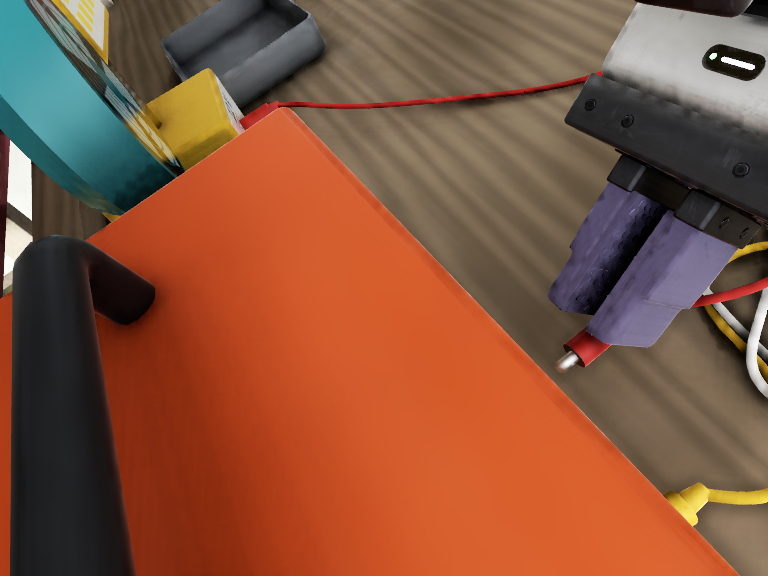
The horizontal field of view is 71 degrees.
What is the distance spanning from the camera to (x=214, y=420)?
0.130 meters

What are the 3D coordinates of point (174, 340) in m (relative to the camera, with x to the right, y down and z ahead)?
(-0.059, 0.015, 0.153)

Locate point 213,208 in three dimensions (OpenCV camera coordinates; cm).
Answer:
(-5.8, -2.7, 18.5)

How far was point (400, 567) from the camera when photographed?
9.5 centimetres

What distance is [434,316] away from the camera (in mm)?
124

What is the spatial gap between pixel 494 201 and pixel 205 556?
0.299 m

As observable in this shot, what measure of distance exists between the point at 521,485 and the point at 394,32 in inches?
21.41

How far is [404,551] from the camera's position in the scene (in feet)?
0.318

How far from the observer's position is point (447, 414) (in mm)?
109

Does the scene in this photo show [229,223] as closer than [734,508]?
Yes

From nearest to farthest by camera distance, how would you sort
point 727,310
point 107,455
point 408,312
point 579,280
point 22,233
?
point 107,455 < point 408,312 < point 579,280 < point 727,310 < point 22,233

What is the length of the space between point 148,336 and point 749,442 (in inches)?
9.41

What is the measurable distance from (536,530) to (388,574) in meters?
0.027

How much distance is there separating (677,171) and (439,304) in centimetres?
10.7

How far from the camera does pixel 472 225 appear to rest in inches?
14.12

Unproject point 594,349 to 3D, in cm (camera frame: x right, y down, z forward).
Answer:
(8.6, 2.5, 22.2)

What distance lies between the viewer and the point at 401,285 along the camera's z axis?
0.133m

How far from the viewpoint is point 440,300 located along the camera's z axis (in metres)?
0.126

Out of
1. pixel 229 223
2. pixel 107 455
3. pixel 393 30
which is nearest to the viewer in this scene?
pixel 107 455

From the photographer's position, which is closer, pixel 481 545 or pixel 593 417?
pixel 481 545

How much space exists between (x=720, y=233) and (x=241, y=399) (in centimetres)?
16.4

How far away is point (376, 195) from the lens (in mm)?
413

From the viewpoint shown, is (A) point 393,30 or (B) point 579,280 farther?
(A) point 393,30
